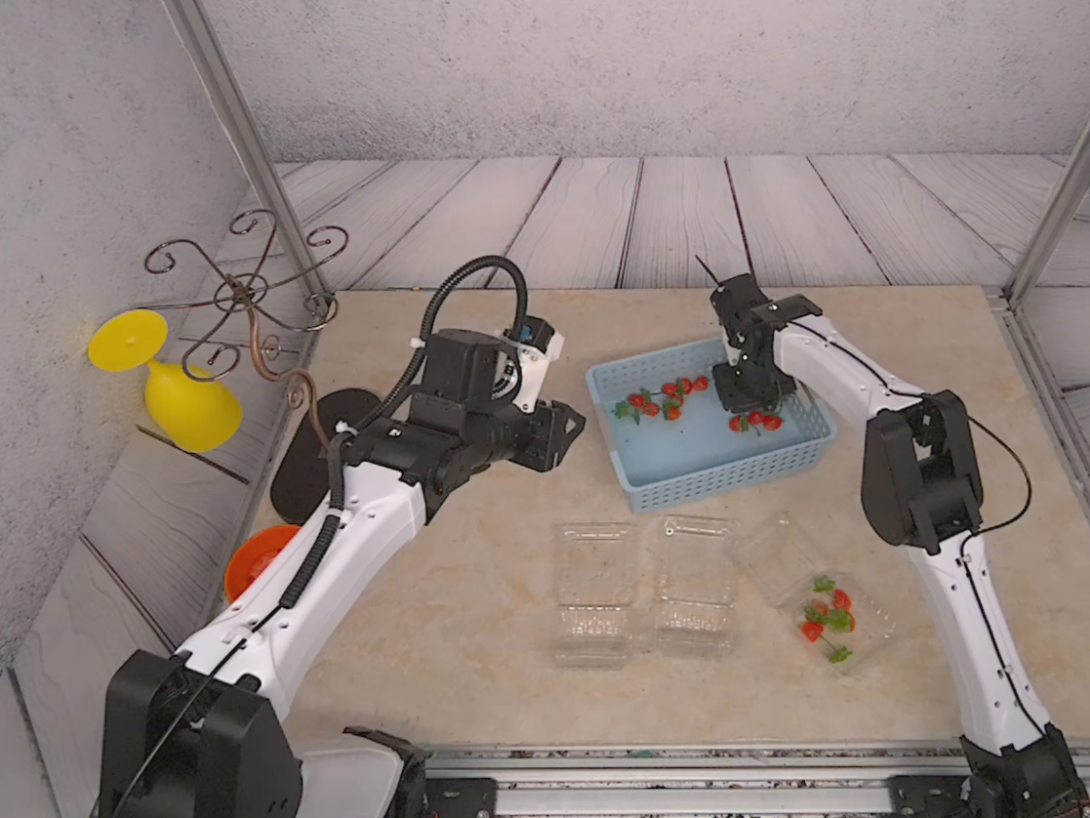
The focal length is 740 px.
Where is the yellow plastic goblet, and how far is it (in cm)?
(192, 405), 79.3 cm
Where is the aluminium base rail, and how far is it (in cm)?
(554, 800), 76.4 cm
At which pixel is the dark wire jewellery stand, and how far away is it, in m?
(247, 287), 0.802 m
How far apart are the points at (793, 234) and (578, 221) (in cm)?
34.9
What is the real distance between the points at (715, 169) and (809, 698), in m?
0.72
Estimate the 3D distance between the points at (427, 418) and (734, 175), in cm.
66.2
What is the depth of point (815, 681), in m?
0.83
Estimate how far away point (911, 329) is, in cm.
119.7
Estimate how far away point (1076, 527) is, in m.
0.96
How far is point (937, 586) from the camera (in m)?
0.66
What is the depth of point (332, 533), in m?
0.50
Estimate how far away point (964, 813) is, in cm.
74.1
